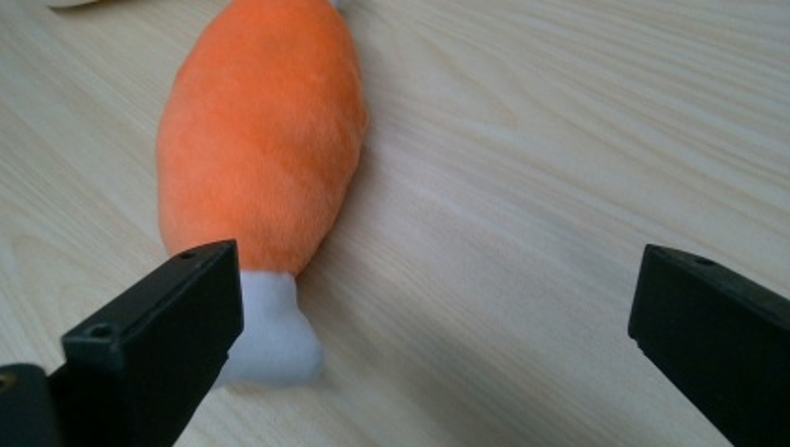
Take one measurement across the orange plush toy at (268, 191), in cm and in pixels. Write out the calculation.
Physical span ≈ 6.1 cm
Endpoints: (159, 191), (345, 191)
Span in the image = 345 - 159 = 186 px
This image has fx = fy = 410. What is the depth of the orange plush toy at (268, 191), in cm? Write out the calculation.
Distance from the camera = focal length * physical span / span in the image = 410 * 6.1 / 186 = 13.4 cm
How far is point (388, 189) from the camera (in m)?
0.166
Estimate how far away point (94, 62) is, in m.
0.215
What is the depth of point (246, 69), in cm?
13.6
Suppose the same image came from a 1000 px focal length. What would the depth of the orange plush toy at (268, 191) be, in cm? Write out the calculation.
Distance from the camera = focal length * physical span / span in the image = 1000 * 6.1 / 186 = 32.8 cm
